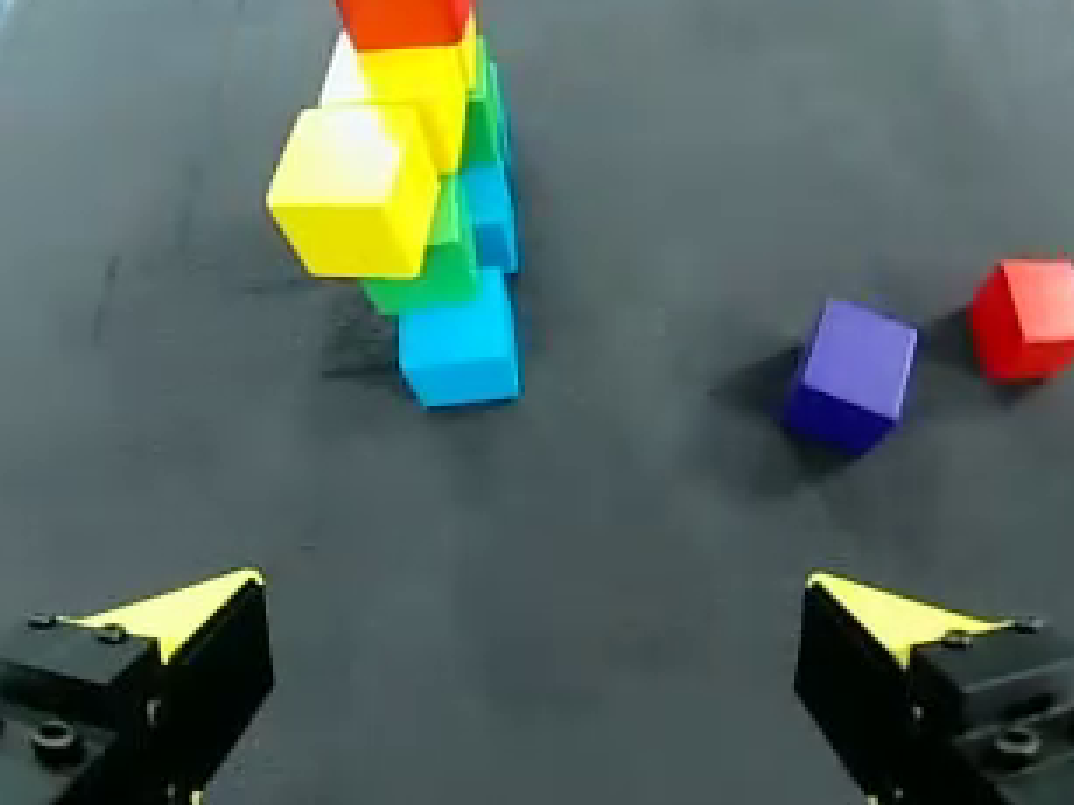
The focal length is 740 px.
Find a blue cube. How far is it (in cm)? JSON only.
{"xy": [453, 351], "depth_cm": 20.3}
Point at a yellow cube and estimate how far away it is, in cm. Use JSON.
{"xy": [351, 187], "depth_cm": 15.7}
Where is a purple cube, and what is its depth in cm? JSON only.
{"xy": [841, 404], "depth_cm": 18.8}
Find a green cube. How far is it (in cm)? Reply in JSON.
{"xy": [446, 281], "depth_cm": 19.9}
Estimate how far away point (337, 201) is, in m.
0.156
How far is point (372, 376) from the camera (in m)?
0.235
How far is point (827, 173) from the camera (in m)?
0.259
